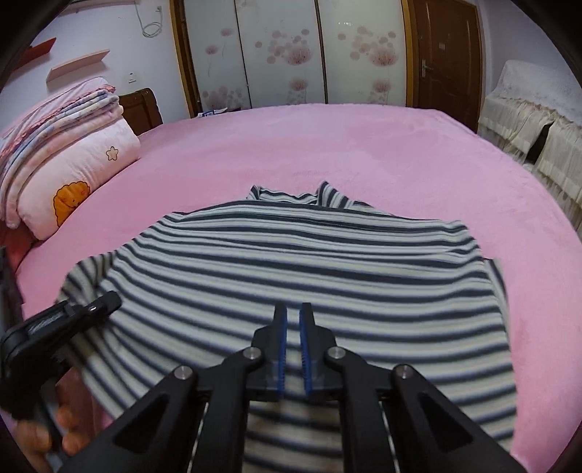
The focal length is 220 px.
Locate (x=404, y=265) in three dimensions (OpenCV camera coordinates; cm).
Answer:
(11.0, 1.5, 20.0)

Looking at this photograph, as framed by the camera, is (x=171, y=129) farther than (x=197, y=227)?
Yes

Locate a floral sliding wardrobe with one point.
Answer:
[291,54]

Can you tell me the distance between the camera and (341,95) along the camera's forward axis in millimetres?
1538

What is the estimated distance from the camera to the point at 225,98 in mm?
1756

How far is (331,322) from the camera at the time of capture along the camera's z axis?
0.548ft

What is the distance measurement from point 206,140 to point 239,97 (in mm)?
1455

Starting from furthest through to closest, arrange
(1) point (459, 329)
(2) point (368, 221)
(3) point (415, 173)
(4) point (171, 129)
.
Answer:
(4) point (171, 129), (3) point (415, 173), (2) point (368, 221), (1) point (459, 329)

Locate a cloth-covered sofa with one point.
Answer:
[538,131]

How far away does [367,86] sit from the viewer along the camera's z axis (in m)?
1.408

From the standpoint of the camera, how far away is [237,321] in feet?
0.570

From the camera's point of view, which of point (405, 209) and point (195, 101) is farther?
point (195, 101)

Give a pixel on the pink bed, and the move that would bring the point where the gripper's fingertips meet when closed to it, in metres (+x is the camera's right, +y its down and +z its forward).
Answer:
(364, 145), offset (0.171, -0.288, 0.347)

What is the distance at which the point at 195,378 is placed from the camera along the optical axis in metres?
0.064

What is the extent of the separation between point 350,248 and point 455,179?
30.2cm

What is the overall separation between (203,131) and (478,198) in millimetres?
1092

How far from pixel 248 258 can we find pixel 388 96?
196.5cm

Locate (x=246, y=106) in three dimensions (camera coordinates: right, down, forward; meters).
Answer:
(-0.445, -1.381, 1.788)

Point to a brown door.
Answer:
[447, 54]

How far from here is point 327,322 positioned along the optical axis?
0.167 m

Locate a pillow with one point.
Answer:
(62, 159)

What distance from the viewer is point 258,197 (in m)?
0.304
